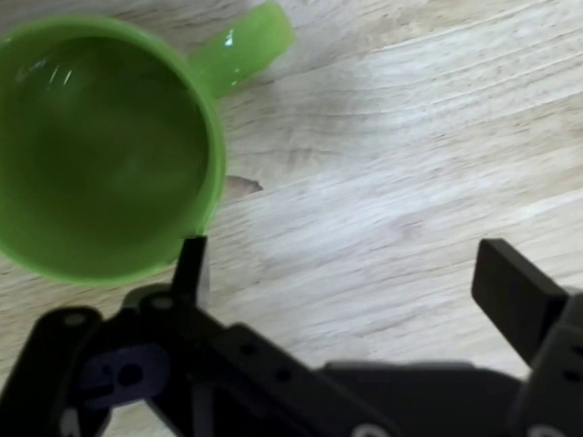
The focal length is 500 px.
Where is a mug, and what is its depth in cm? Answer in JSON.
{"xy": [84, 136], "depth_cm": 23.5}
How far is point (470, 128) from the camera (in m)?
0.253
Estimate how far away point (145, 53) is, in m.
0.222
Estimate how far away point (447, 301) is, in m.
0.282
